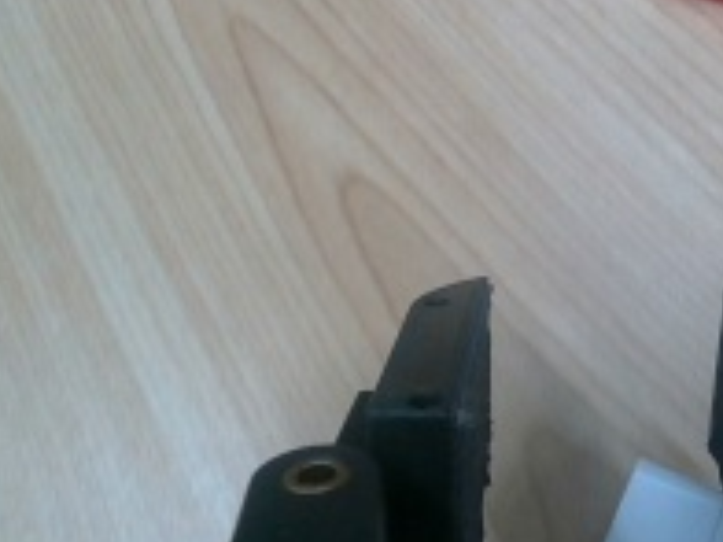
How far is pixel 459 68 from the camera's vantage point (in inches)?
6.23

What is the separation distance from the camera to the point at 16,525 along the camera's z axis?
5.04 inches

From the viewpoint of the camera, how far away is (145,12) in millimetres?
183

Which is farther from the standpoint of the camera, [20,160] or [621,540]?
[20,160]

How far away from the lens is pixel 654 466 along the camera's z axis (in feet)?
0.342

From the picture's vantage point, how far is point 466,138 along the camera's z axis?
0.149 m

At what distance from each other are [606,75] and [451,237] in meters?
0.047

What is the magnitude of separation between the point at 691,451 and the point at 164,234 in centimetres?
9.7

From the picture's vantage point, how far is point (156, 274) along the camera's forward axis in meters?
0.147

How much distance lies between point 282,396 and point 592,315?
5.1 centimetres

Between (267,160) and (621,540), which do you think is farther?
(267,160)

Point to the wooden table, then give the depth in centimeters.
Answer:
[23, 241], 15.6 centimeters

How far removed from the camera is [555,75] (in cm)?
15.3

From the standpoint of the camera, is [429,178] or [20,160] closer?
[429,178]

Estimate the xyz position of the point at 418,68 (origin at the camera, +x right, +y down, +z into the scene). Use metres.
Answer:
(0.012, -0.040, 0.160)

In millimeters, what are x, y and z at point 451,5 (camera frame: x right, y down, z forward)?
(19, -55, 168)

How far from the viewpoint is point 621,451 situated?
113 millimetres

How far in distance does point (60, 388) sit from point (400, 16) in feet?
0.312
